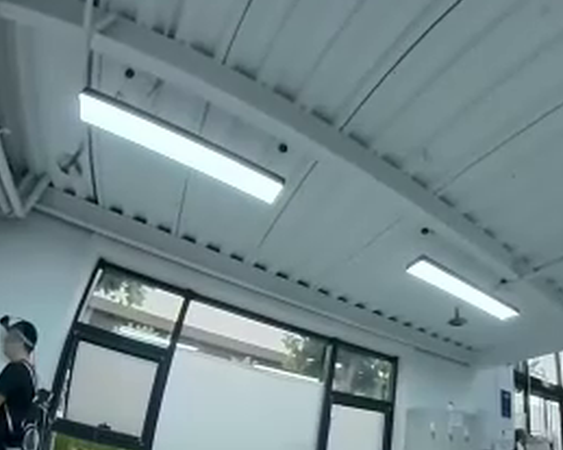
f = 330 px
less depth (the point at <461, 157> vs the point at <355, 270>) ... The point at <461, 157>
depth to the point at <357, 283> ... 10.4 feet
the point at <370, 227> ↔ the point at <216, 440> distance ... 7.8 feet
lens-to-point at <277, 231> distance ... 9.3 feet
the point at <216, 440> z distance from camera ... 9.0 feet
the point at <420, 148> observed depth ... 5.9 feet
